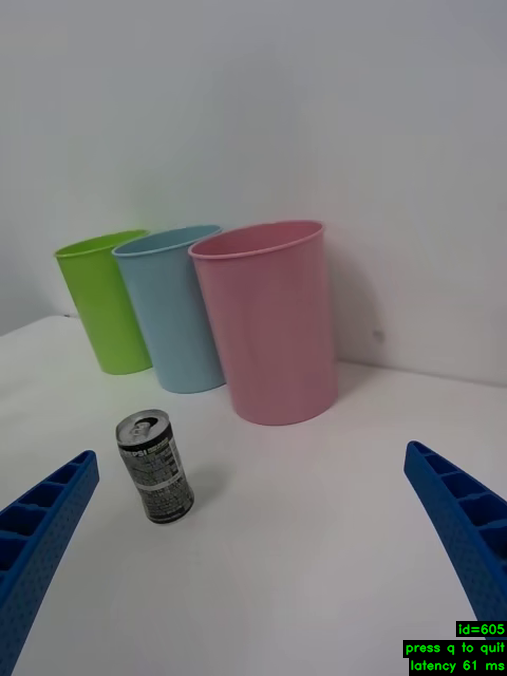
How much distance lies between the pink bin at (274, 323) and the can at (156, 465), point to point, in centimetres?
Approximately 19.5cm.
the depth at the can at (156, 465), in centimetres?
Approximately 38.0cm.
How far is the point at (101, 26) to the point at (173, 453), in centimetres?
Approximately 64.7cm.
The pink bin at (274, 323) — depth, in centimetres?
Approximately 46.2cm.
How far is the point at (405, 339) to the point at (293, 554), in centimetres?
Approximately 33.0cm.
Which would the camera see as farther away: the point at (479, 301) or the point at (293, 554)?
The point at (479, 301).
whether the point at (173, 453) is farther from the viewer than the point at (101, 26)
No.
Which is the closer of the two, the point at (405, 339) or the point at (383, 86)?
The point at (383, 86).
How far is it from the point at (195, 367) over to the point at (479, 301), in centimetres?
Approximately 38.2cm.
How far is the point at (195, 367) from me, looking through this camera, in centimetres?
Approximately 61.6cm.
